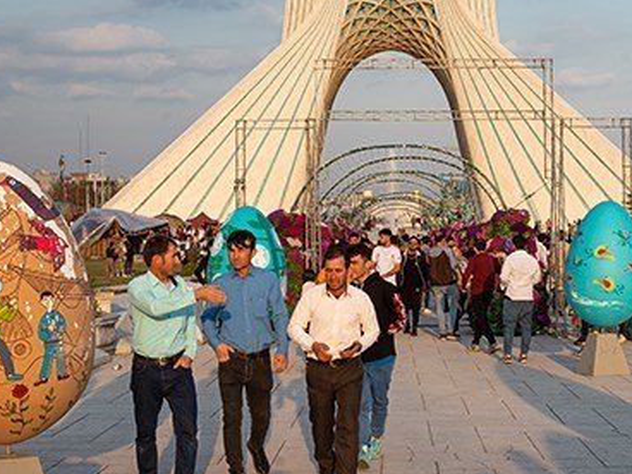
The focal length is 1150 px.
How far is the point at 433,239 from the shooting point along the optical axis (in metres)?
19.4

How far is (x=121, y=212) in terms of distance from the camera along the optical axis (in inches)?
1367

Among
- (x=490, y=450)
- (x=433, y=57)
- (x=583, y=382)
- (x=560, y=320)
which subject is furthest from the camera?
(x=433, y=57)

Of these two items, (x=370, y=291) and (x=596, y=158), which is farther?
(x=596, y=158)

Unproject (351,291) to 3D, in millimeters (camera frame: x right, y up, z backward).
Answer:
(212, -321, -6887)

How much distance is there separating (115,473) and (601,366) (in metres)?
5.70

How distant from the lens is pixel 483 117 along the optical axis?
141 feet

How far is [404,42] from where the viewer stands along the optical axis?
53.0 m

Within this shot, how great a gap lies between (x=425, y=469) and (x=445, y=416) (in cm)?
204

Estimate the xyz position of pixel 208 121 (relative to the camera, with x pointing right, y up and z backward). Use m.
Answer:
(-3.93, 4.28, -42.87)

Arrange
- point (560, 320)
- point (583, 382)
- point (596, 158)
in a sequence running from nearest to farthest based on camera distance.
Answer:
point (583, 382) → point (560, 320) → point (596, 158)

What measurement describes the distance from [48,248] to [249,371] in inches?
66.8

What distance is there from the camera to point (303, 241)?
20.1 metres

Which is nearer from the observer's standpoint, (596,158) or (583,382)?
(583,382)

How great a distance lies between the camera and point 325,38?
46.1 meters

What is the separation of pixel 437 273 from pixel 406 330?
1469 millimetres

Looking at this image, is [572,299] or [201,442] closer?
[201,442]

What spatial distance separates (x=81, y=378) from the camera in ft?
19.5

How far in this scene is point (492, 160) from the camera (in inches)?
1653

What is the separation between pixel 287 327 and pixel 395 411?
115 inches

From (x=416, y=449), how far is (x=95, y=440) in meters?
2.38

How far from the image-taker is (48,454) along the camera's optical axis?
26.6 feet

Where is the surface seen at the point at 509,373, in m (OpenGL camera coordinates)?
(2.02, -1.43, -12.03)
